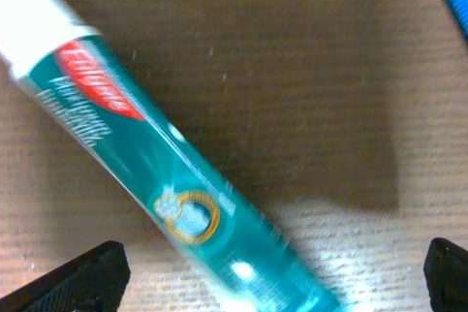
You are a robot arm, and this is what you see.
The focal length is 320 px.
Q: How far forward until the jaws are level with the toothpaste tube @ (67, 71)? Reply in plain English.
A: Moving straight along its axis, the tool tip reaches the level of the toothpaste tube @ (67, 71) after 1.1 centimetres.
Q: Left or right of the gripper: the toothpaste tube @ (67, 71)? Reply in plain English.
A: To center on the toothpaste tube @ (67, 71), the arm must translate left.
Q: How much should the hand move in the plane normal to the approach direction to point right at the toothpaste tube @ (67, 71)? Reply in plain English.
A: In the gripper's own frame, pointing the fingers straight at the toothpaste tube @ (67, 71) calls for a shift of 5.2 centimetres to the left and 5.4 centimetres up.
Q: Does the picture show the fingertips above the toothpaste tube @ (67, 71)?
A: No.
